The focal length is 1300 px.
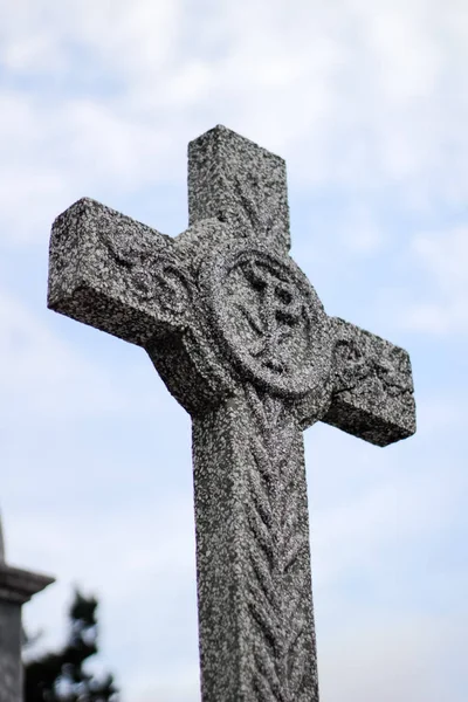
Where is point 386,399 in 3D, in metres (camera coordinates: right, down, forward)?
(0.74, 0.24, 6.29)

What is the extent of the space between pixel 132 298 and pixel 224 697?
60.6 inches

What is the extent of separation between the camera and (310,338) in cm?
577

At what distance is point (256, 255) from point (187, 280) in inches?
18.5

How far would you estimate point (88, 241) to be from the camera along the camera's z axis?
4.96 metres

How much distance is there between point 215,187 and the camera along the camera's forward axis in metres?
5.82

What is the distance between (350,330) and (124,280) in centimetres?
157

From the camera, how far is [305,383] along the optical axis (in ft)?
18.3

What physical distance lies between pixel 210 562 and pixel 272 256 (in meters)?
1.47

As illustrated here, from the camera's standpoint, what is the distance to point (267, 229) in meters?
5.92

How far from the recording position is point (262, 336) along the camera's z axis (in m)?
5.49

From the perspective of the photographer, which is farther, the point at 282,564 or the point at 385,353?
the point at 385,353

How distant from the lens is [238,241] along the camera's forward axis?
558 cm

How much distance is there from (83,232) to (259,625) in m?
1.63

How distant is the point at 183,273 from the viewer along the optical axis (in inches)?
209

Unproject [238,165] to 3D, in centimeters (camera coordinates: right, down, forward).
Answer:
(2, -85, 595)

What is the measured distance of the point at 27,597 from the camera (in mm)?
3723

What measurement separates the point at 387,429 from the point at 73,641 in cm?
518

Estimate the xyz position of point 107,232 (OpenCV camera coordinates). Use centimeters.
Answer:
(-50, -46, 506)

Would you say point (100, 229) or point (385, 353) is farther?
point (385, 353)
